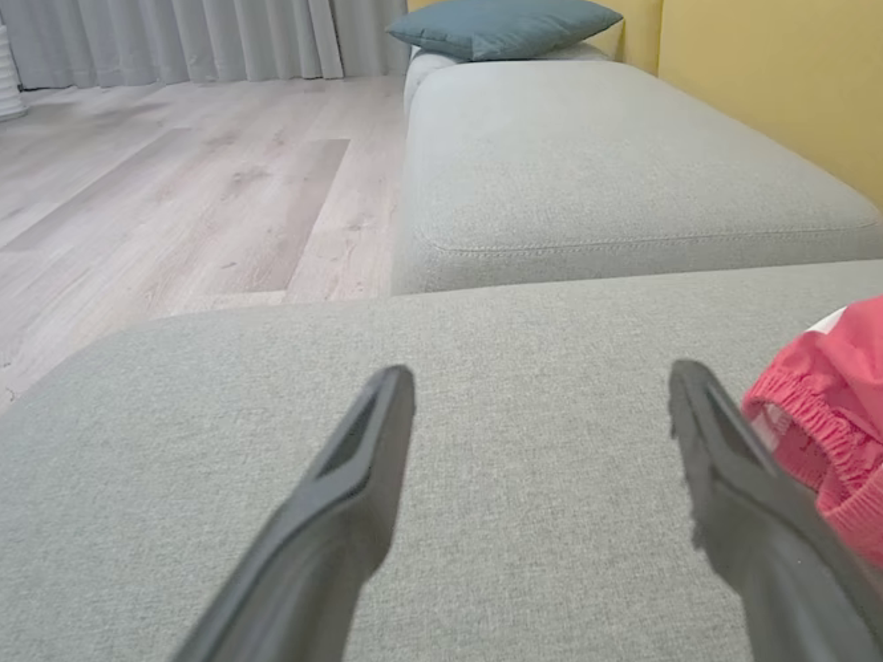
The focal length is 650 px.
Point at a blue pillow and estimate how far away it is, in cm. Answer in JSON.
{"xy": [511, 24], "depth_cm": 163.5}
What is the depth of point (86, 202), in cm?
178.9
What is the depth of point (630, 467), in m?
0.303
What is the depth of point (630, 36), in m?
1.765
